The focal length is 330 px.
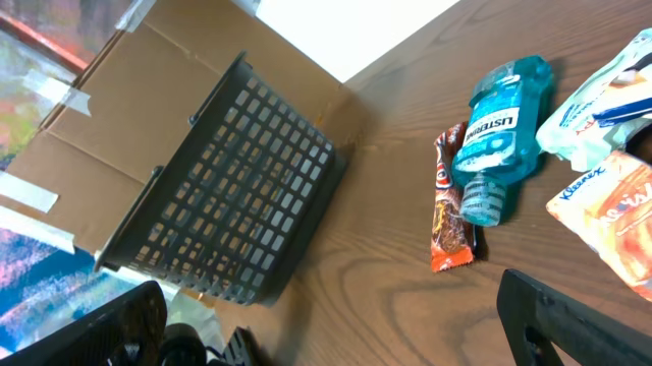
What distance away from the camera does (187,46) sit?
925 millimetres

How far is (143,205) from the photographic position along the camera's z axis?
1.544ft

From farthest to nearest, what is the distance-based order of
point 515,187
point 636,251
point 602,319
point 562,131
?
1. point 515,187
2. point 562,131
3. point 636,251
4. point 602,319

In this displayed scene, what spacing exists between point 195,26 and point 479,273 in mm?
974

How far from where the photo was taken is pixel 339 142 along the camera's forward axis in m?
0.776

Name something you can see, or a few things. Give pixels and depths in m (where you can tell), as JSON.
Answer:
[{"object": "teal mouthwash bottle", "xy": [499, 122], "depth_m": 0.288}, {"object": "chocolate bar", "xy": [448, 218], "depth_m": 0.297}, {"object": "dark grey mesh basket", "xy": [246, 193]}]

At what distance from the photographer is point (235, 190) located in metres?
0.542

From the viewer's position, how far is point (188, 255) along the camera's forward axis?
1.687 feet

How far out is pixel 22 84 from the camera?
2.606ft

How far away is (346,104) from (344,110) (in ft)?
0.078

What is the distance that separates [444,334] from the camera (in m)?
0.266

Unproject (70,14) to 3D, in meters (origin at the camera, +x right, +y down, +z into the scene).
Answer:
(-0.642, -0.425, 0.833)

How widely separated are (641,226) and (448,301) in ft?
0.488

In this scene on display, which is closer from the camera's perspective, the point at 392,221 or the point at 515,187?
the point at 515,187

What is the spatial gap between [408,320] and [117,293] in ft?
2.681

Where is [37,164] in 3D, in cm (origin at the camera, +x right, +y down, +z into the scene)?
(-68.7, -4.2, 78.7)

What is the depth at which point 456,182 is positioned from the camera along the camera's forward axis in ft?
1.022

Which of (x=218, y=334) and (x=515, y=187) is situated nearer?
(x=515, y=187)
